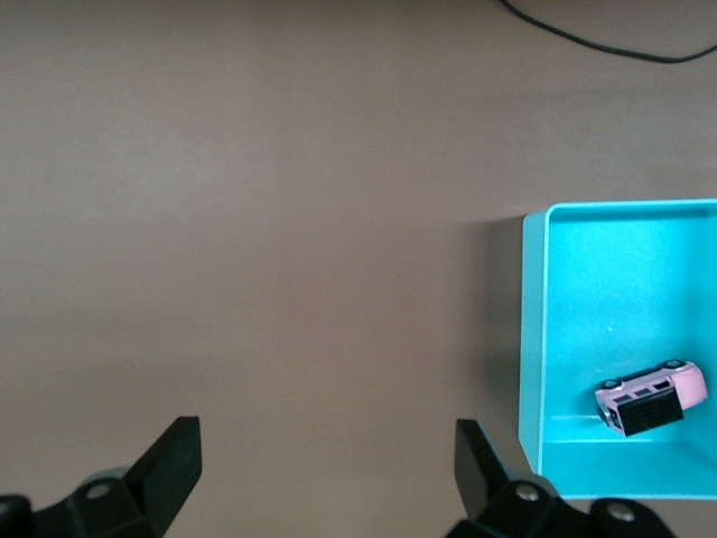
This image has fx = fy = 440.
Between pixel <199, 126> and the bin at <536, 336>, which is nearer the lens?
bin at <536, 336>
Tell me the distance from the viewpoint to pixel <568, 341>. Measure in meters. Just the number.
0.545
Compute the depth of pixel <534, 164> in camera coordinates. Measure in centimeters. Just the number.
51.5
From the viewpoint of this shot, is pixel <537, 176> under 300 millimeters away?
No
